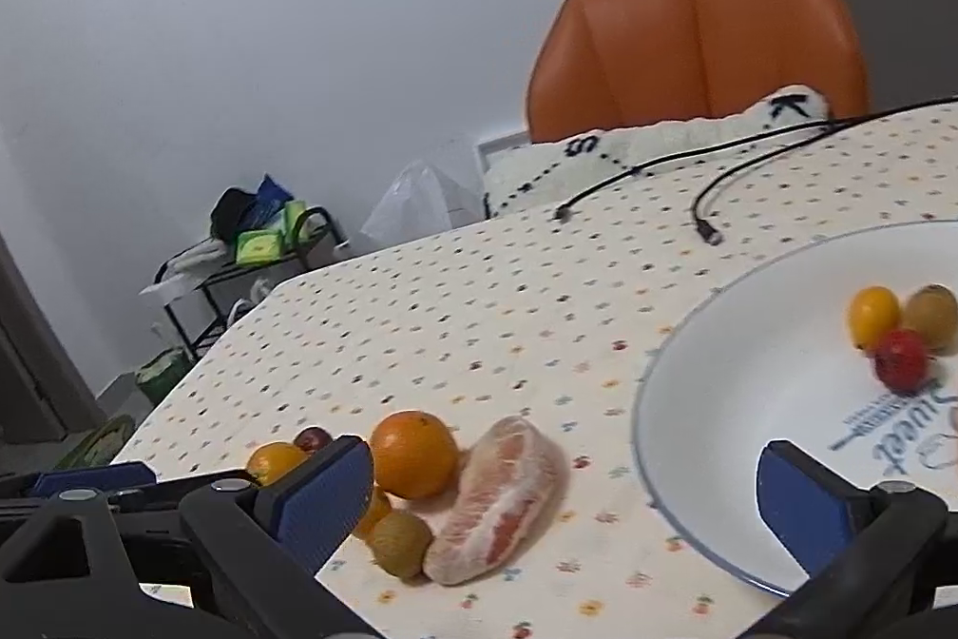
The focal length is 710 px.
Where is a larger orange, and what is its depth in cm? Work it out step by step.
Pixel: (411, 446)
Endpoints: (407, 411), (422, 497)
Size in pixels = √((422 − 407)² + (497 − 411)²) = 87 px
True size ≈ 3.9 cm
Distance from the camera = focal length × true size / size in pixels = 710 × 3.9 / 87 = 31.8 cm
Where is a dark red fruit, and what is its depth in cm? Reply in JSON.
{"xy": [903, 360], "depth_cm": 25.0}
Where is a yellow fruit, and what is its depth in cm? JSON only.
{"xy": [871, 308], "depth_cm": 28.0}
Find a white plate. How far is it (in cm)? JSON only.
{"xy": [760, 364], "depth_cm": 29.4}
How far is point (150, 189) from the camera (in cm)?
210.2
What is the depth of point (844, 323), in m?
0.299
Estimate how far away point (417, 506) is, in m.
0.308
